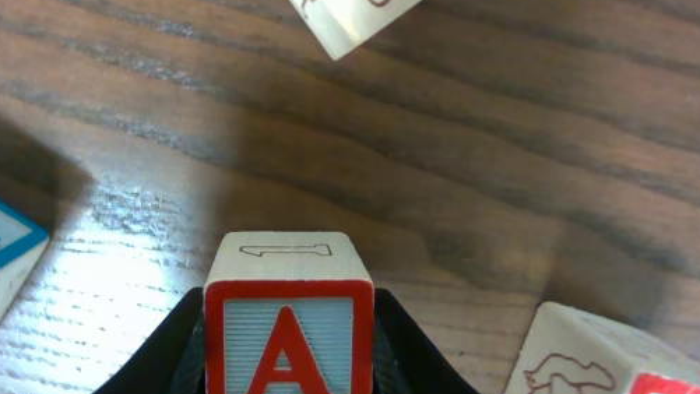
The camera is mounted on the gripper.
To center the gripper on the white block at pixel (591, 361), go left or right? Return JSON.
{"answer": "right"}
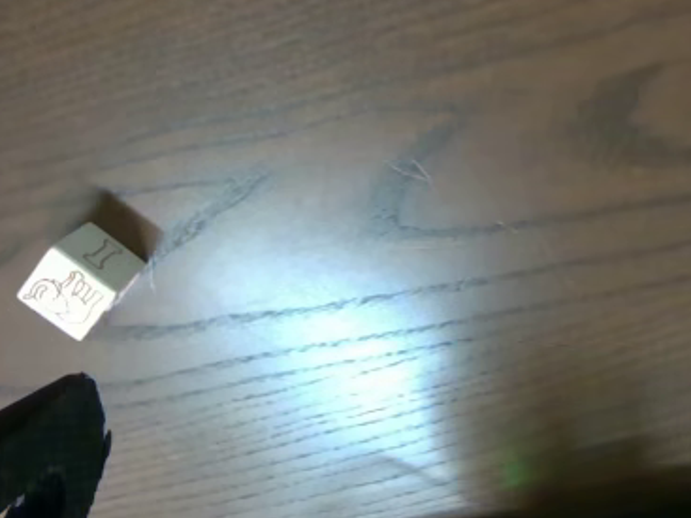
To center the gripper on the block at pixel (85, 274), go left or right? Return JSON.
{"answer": "left"}
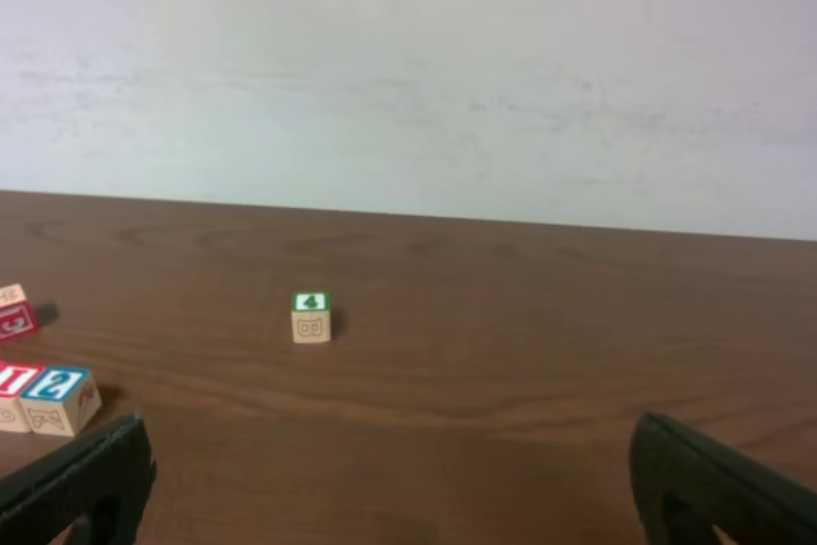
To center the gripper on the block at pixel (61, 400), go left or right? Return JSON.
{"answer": "left"}
